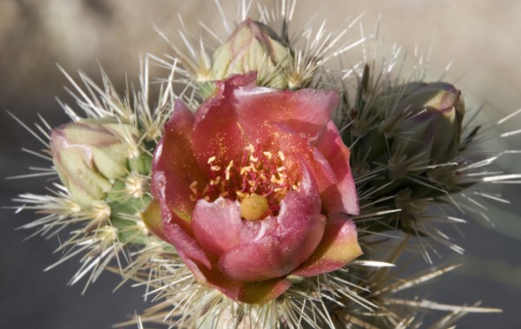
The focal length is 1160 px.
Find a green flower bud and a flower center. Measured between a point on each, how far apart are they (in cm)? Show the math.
Green flower bud: pixel (420, 125), depth ≈ 23.2 cm
Flower center: pixel (249, 182), depth ≈ 22.0 cm
Offset in the image plane ≈ 3.6 cm
Depth offset = 23.2 − 22.0 = 1.2 cm
Total distance = √(offset in the image plane² + depth offset²) = √(3.6² + 1.2²) = 3.8 cm
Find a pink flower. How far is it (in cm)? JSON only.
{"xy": [254, 188], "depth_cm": 22.0}
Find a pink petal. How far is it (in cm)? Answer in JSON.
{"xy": [176, 165], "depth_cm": 21.0}
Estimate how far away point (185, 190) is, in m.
0.210
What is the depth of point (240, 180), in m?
0.222
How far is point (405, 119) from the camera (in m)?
0.232
